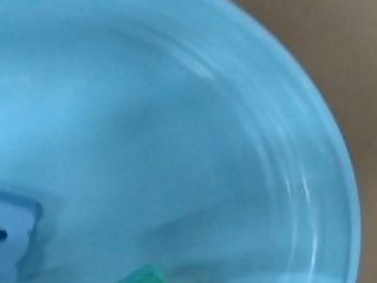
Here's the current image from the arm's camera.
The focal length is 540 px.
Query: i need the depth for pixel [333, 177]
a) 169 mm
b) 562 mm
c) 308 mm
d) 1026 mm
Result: a)
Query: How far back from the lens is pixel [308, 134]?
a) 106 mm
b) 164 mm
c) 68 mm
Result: b)
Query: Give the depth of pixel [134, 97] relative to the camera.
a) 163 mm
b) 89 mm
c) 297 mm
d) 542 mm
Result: a)
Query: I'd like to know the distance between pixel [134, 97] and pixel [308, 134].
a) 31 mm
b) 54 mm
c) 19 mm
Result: b)
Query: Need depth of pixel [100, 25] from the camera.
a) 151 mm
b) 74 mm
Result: a)
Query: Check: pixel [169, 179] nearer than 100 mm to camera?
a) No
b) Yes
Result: a)
